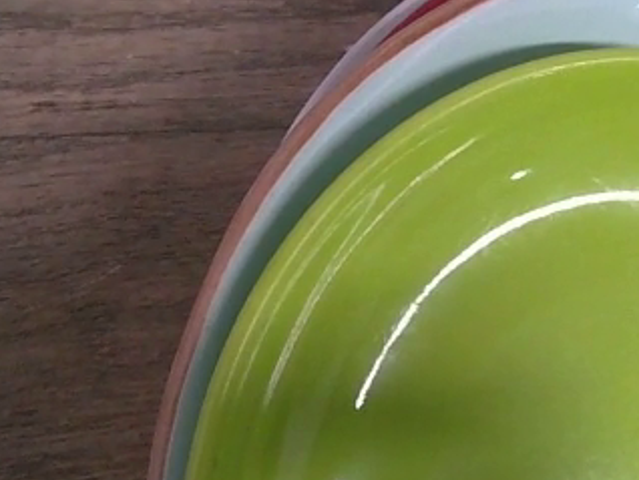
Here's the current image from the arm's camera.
3D distance between the point at (358, 201) and the point at (372, 414) ... 1.3 inches.
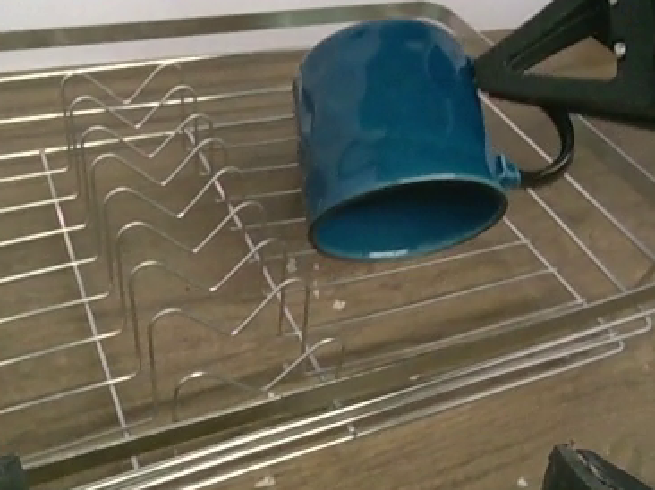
3D distance between the point at (133, 47) and the point at (632, 33) ... 18.6 inches.
